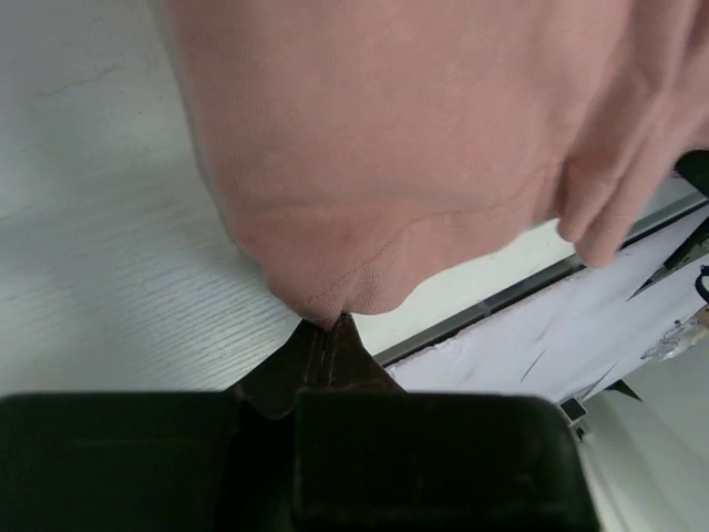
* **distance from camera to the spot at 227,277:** 11.6 centimeters
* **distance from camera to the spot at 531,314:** 25.6 centimeters
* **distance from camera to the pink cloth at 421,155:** 11.6 centimeters
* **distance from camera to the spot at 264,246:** 11.3 centimeters
